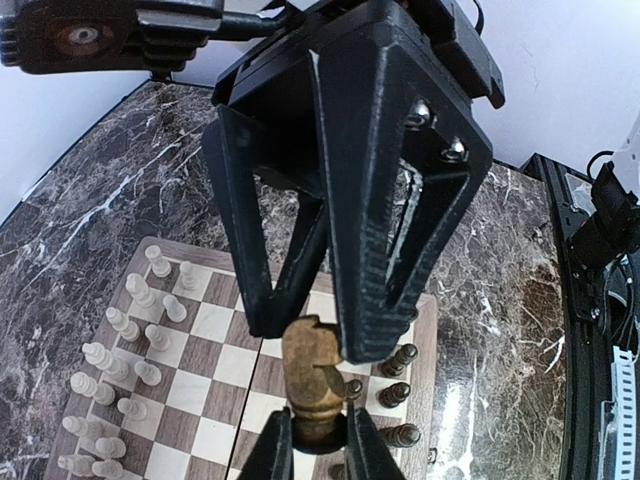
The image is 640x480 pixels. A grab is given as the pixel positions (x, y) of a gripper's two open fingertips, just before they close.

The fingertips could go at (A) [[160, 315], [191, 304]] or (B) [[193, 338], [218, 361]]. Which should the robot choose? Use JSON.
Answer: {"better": "A", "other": "misses"}

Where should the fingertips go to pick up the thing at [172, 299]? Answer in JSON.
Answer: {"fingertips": [[175, 330], [179, 294]]}

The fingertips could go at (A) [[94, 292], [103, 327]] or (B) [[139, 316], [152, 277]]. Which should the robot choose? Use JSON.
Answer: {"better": "B", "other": "misses"}

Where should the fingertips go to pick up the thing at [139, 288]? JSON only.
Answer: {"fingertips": [[117, 292], [173, 300]]}

